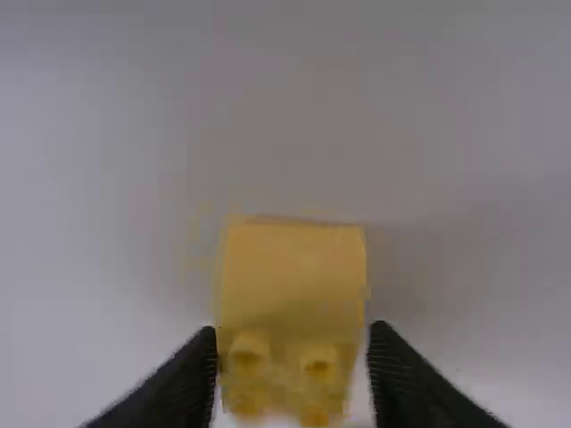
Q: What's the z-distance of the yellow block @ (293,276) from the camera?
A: Looks like 77 millimetres.
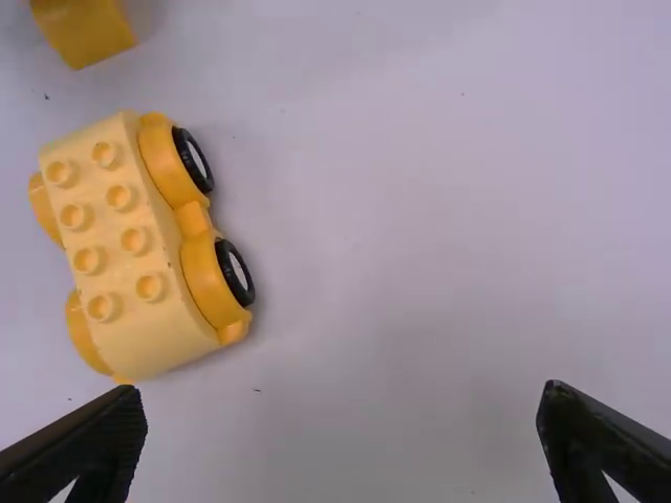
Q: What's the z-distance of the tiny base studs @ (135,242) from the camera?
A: Looks like 131 millimetres.
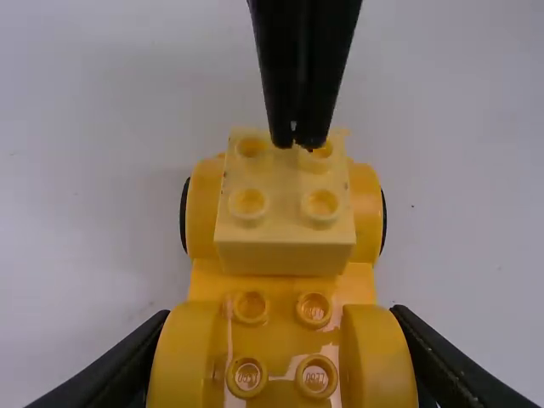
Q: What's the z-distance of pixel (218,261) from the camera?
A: Looks like 96 millimetres.
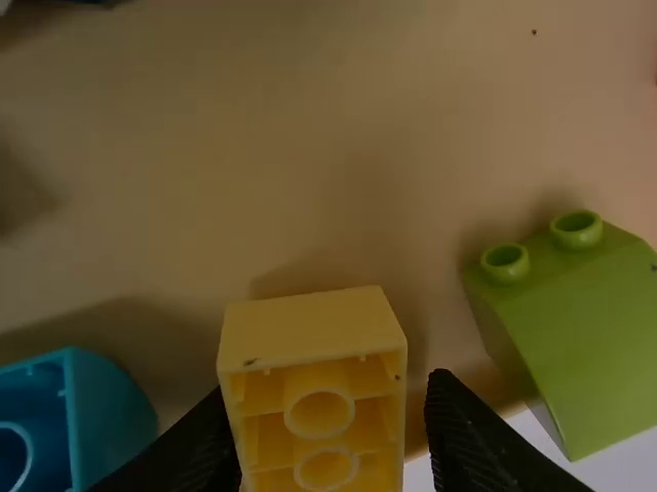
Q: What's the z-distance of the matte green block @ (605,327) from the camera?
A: Looks like 71 millimetres.
